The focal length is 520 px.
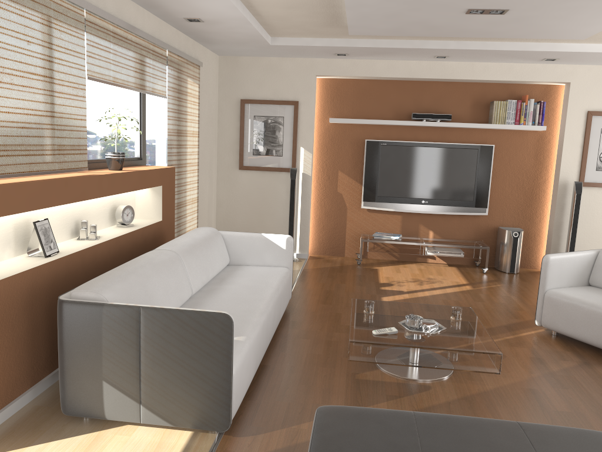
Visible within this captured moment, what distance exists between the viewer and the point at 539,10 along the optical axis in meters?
3.84

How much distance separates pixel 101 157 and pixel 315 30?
2473mm

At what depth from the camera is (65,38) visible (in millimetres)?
3179

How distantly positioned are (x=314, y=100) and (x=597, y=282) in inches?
146

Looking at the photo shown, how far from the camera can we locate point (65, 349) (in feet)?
8.49

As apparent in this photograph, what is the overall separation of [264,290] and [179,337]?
1.39m

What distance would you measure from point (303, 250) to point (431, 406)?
3903 mm

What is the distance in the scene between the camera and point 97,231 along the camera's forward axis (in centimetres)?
402

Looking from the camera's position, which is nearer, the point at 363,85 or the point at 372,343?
the point at 372,343

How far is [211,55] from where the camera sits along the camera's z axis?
20.4ft

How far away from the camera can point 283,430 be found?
2.69 m

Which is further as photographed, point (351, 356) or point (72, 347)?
point (351, 356)

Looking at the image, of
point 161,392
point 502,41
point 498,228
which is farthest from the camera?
point 498,228

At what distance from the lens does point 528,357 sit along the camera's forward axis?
12.5ft

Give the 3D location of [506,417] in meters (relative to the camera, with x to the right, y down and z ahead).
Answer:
(1.15, 1.07, 2.92)

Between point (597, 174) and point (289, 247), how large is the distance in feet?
13.3

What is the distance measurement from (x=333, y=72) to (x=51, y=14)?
12.8ft

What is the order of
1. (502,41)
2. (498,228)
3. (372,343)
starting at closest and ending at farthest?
(372,343) < (502,41) < (498,228)

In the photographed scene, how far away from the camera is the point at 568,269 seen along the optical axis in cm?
436

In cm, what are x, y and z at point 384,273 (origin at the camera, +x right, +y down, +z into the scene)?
(98, 56, 613)

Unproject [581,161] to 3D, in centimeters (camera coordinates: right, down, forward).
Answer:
(335, -77, 621)

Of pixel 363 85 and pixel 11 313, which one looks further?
pixel 363 85

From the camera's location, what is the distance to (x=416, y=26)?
4505 mm
